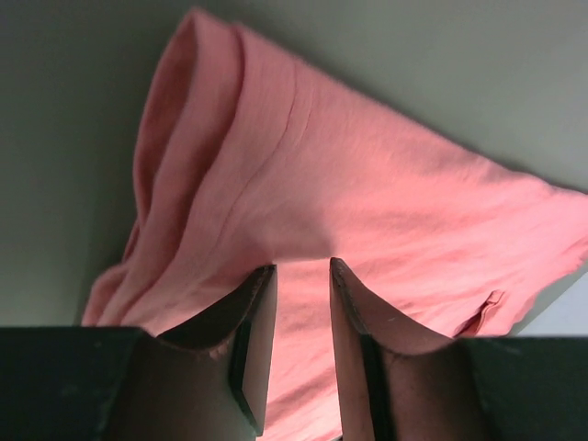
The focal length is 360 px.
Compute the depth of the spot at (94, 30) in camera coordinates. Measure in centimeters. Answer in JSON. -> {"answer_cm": 7.2}
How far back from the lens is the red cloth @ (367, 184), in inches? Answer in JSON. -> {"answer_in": 5.5}
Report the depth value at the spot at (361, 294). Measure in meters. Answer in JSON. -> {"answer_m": 0.103}
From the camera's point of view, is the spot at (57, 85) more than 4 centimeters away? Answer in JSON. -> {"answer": true}
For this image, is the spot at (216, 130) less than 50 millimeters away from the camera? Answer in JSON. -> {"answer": false}
